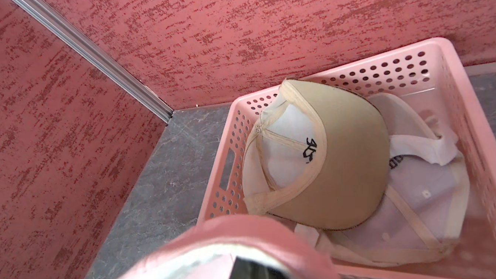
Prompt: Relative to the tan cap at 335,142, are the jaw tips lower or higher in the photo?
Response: lower

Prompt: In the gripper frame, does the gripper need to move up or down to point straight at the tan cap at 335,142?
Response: down

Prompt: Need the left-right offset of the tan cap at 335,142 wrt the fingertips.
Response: right 10.6cm

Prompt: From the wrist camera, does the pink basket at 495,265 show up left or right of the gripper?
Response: right

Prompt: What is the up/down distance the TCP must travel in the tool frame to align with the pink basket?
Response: down 13.6cm

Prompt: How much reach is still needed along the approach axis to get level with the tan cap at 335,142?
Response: ~22.2cm

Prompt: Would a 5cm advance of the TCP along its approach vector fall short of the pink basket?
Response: yes

